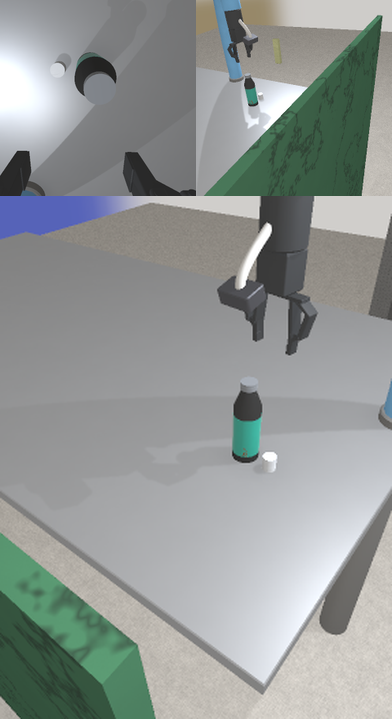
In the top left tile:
1. Under 90 mm from my fingertips to the cap?
no
2. Please tell me if, in the camera image, the end effector must shift up or down to be aimed at the bottle.
The answer is up.
3. Is it a move to the right to line the TCP up with the bottle?
yes
4. Distance the end effector must still advance to draw level with the bottle?
I'd say 61 mm.
